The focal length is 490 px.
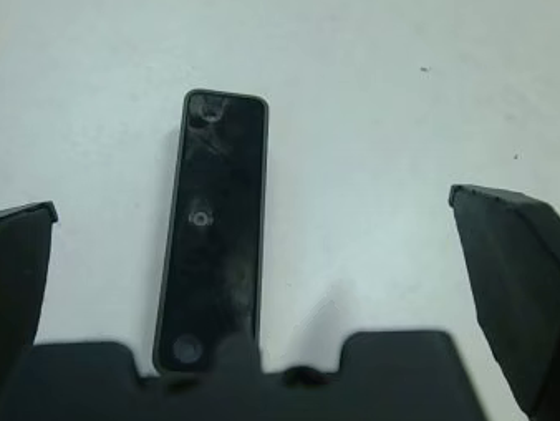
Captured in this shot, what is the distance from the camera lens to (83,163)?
15.9cm

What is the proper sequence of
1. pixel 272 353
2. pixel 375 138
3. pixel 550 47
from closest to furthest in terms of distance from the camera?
pixel 272 353 → pixel 375 138 → pixel 550 47

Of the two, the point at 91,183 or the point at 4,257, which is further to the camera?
the point at 91,183

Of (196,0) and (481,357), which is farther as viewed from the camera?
(196,0)

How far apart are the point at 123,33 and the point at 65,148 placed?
0.052 metres

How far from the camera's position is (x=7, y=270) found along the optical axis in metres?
0.090

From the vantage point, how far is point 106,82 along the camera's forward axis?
0.173m

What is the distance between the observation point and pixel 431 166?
0.607 ft

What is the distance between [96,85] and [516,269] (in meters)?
0.145

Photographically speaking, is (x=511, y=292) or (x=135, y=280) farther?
(x=135, y=280)

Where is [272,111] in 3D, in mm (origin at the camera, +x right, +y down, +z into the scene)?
(-3, -36, 181)

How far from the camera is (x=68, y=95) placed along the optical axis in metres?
0.168

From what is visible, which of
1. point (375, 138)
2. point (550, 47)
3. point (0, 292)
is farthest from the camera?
point (550, 47)

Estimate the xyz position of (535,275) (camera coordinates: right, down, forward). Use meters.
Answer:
(0.044, 0.011, 0.087)

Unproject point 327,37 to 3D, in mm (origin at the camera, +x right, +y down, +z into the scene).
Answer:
(19, -69, 200)

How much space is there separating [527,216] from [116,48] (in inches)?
5.88

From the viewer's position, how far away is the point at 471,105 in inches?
7.87

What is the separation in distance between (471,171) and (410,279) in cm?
5.1

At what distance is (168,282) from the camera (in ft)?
0.437

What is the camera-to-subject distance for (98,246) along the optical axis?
14.9 cm

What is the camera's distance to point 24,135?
15.9cm

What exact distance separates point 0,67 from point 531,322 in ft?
0.578

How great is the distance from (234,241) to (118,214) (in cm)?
4.1
